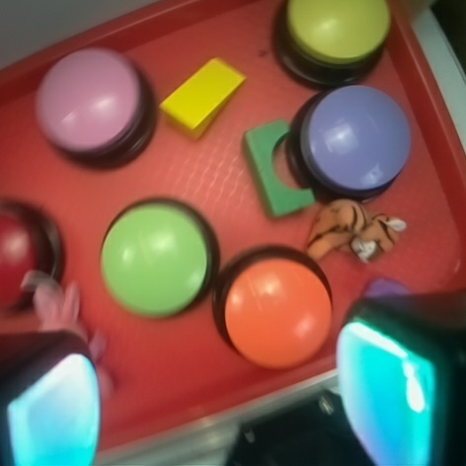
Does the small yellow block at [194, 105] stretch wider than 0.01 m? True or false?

true

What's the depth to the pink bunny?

0.24 m

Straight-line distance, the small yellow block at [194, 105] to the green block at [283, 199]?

0.09 m

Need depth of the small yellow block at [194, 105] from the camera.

0.23 m

